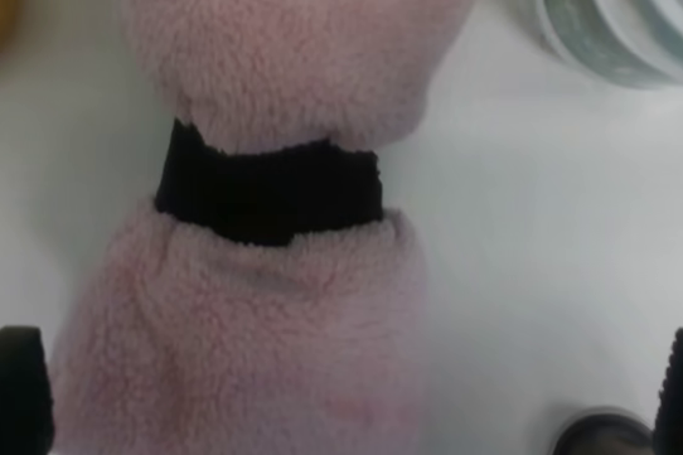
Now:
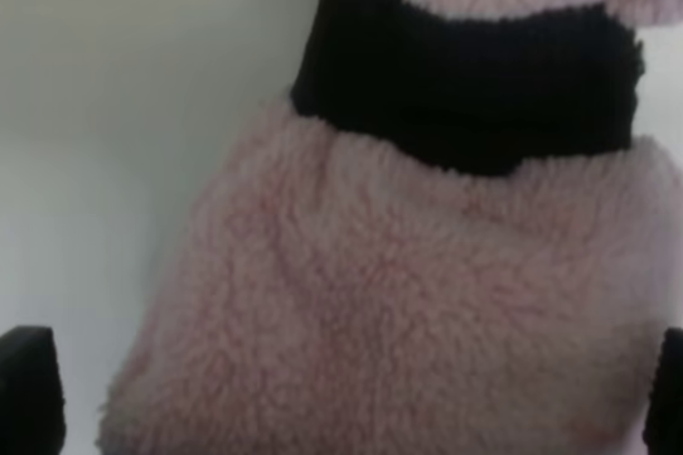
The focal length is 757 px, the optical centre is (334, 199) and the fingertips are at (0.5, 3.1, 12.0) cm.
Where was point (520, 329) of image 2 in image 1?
[283, 343]
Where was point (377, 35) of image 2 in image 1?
[196, 161]
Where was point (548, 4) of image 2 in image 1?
[285, 145]
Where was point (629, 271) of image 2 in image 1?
[353, 304]
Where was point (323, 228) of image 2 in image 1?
[160, 287]
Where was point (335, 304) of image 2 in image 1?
[170, 335]
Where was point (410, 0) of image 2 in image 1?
[206, 144]
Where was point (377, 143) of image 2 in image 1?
[200, 229]
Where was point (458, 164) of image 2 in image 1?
[254, 239]
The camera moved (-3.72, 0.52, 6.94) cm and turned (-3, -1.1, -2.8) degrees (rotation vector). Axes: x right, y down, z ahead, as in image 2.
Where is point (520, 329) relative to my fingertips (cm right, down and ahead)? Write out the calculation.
Match in image 1: (283, 343)
Lens distortion: small
Without the rotation = (283, 343) rotated by (3, 1.1, 2.8) degrees = (292, 300)
Parallax in x = 292 - 520 = -228 px
Pixels from centre = 292 - 334 = -42 px
Depth = (focal length · move right - pixels from centre · move ahead) / parallax = (757 · (-3.72) - (-42) · 6.94) / (-228) = (-2816.04 - (-291.48)) / (-228) = -2524.56 / (-228) = 11.1 cm
Right of the camera = (x - centre x) · depth / focal length = (520 - 334) · 11.1 / 757 = 2.7 cm
Down from the camera = (y - centre y) · depth / focal length = (329 - 199) · 11.1 / 757 = 1.9 cm
From the fingertips = (right, down, depth) - fingertips = (2.7, 1.9, 11.1) - (0.5, 3.1, 12.0) = (2.2, -1.2, -0.9) cm
Between the fingers? maybe
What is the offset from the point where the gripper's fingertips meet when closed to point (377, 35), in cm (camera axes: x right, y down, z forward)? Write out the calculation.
Match in image 1: (196, 161)
Lens distortion: small
Without the rotation = (196, 161) rotated by (3, 1.1, 2.8) degrees = (213, 115)
Parallax in x = 213 - 377 = -164 px
Pixels from centre = 213 - 334 = -121 px
Depth = (focal length · move right - pixels from centre · move ahead) / parallax = (757 · (-3.72) - (-121) · 6.94) / (-164) = (-2816.04 - (-839.74)) / (-164) = -1976.3 / (-164) = 12.1 cm
Right of the camera = (x - centre x) · depth / focal length = (377 - 334) · 12.1 / 757 = 0.7 cm
Down from the camera = (y - centre y) · depth / focal length = (35 - 199) · 12.1 / 757 = -2.6 cm
From the fingertips = (right, down, depth) - fingertips = (0.7, -2.6, 12.1) - (0.5, 3.1, 12.0) = (0.2, -5.7, 0.1) cm
Between the fingers? no
